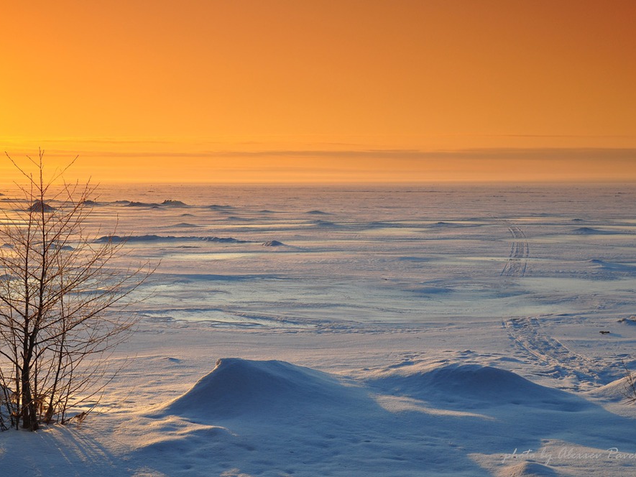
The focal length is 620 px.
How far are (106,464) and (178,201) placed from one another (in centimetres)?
6667

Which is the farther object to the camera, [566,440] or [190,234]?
[190,234]

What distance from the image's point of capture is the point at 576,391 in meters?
8.93

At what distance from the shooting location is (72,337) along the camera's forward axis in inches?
504

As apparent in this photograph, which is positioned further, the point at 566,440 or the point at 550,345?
the point at 550,345

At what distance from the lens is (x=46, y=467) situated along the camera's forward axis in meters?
5.28

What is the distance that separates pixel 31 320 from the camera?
738 centimetres

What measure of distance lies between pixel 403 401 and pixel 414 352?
3.68 meters

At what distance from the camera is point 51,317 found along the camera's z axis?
256 inches

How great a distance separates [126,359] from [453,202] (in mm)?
70048

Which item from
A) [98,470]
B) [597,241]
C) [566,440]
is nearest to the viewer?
[98,470]

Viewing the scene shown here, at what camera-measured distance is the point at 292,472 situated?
5.54 metres

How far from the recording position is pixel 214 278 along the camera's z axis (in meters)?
20.6

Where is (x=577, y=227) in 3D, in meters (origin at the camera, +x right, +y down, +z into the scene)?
(17.15, -0.73, 41.29)

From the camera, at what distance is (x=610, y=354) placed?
1124 centimetres

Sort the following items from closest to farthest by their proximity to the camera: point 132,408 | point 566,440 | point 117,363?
1. point 566,440
2. point 132,408
3. point 117,363

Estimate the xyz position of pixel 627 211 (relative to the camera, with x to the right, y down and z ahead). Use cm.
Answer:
(2800, -244, 5672)

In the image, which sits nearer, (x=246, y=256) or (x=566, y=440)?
(x=566, y=440)

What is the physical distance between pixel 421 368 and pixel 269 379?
252 centimetres

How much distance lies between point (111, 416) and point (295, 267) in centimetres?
1636

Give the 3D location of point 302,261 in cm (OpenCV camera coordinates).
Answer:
(-64, 93, 2466)

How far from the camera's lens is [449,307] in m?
16.1

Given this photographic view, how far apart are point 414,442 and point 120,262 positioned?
19.6m
